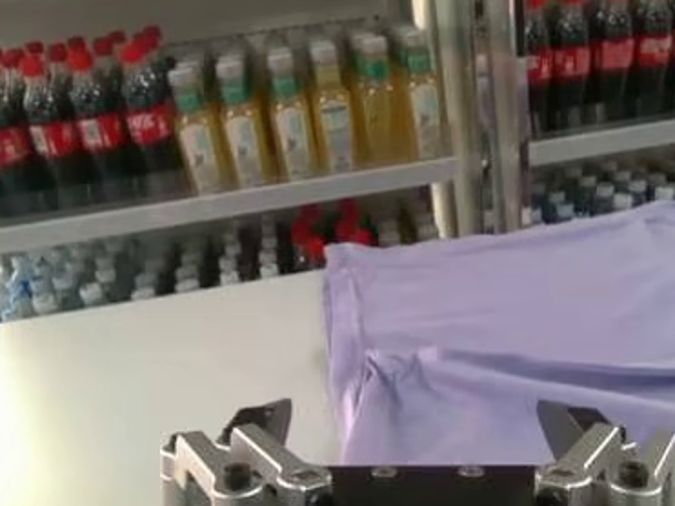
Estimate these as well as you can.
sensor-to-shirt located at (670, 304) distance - 354 mm.
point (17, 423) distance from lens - 345 mm.
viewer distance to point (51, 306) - 1023 mm.
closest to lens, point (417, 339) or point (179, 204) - Point (417, 339).
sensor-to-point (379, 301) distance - 413 mm.
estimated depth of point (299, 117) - 949 mm.
